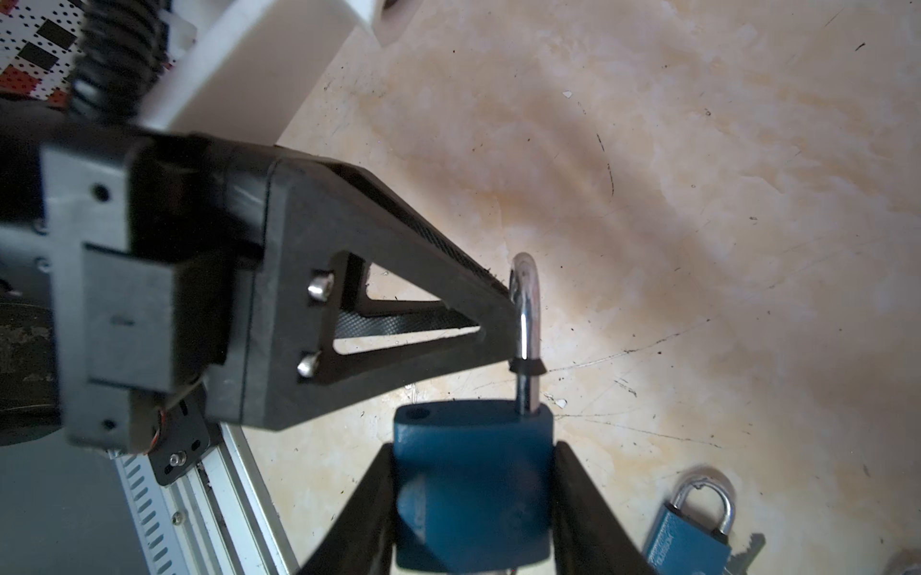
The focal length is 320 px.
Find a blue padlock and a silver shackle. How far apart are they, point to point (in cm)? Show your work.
Blue padlock: pixel (686, 549), depth ≈ 19.0 cm
Silver shackle: pixel (523, 282), depth ≈ 9.3 cm
Offset in the image plane ≈ 18.6 cm
Depth offset = 19.0 - 9.3 = 9.7 cm
Straight-line distance = √(offset in the image plane² + depth offset²) = √(18.6² + 9.7²) = 21.0 cm
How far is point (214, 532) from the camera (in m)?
0.28
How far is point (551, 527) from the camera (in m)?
0.07
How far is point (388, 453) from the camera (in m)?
0.09
